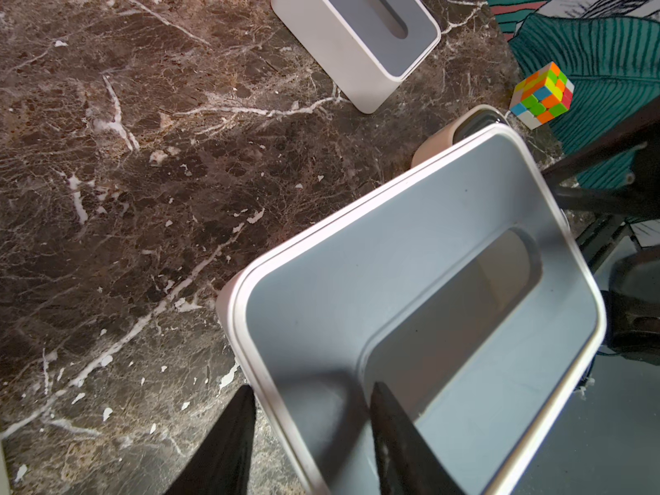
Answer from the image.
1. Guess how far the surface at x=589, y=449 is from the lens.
0.411 m.
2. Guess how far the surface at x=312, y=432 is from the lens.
0.092 m.
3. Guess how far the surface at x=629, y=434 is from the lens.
0.453 m.
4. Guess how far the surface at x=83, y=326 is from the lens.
0.201 m.
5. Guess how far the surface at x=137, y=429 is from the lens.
0.206 m.
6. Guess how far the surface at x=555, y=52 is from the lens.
0.533 m.
